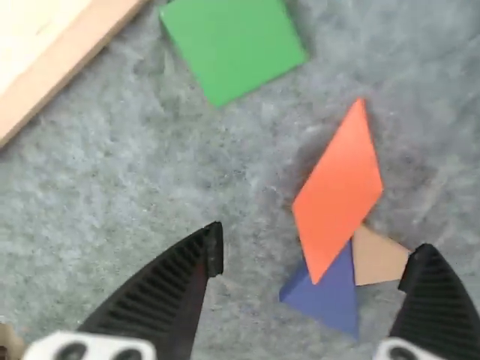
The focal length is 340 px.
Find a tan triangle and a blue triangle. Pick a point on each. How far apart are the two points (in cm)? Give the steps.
Tan triangle: pixel (379, 259), depth ≈ 14.9 cm
Blue triangle: pixel (326, 295), depth ≈ 15.7 cm
Offset in the image plane ≈ 2.8 cm
Depth offset = 15.7 - 14.9 = 0.8 cm
Total distance = √(offset in the image plane² + depth offset²) = √(2.8² + 0.8²) = 2.9 cm
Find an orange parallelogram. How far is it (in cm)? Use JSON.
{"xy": [339, 191], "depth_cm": 12.6}
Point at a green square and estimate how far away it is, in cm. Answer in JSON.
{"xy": [231, 45], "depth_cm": 11.0}
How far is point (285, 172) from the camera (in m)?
0.139
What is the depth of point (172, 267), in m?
0.101
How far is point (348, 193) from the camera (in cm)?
12.5
